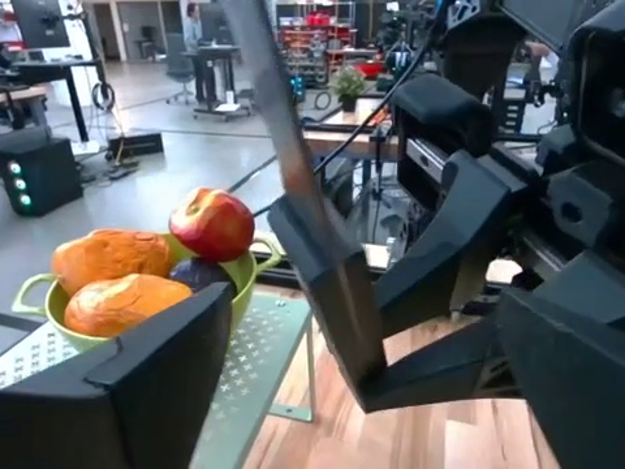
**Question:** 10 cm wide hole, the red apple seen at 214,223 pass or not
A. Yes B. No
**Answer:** A.

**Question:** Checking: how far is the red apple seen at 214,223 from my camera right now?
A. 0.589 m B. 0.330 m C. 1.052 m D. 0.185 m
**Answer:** B.

